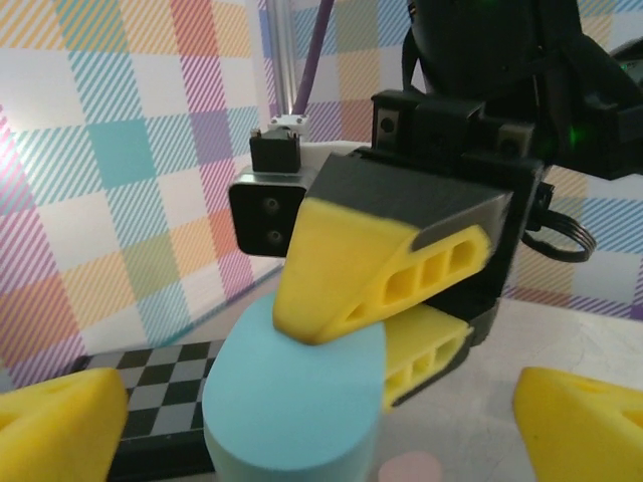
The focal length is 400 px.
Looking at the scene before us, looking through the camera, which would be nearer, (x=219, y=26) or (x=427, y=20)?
(x=427, y=20)

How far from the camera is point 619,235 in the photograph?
2.056 ft

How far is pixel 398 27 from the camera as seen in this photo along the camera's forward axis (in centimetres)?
69.8

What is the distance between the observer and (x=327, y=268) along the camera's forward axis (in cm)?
10.2

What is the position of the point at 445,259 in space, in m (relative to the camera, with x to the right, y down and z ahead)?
(0.036, 0.005, 0.109)

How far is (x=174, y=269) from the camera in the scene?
65.9 cm

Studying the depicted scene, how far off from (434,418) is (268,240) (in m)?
0.356

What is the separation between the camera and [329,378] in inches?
3.70

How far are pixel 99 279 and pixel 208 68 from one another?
391mm

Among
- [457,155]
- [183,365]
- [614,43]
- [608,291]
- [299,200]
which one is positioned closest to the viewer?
[457,155]

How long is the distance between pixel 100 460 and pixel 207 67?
0.698 meters

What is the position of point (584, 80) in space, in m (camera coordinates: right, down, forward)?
(0.123, -0.074, 0.179)

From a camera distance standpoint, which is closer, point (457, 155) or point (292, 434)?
point (292, 434)

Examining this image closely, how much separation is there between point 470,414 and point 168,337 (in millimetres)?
477

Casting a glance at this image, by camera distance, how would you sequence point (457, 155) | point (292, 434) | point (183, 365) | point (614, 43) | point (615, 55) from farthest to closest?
point (614, 43), point (183, 365), point (615, 55), point (457, 155), point (292, 434)

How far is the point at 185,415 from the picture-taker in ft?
1.381

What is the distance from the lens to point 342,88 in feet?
2.595

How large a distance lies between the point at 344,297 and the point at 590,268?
0.728 metres

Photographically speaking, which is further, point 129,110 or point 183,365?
point 129,110

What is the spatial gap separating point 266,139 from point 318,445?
5.15 inches

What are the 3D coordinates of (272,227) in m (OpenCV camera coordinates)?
(-0.020, -0.007, 0.185)

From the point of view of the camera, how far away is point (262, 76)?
79.7 centimetres

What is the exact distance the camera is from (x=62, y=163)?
49.5 cm
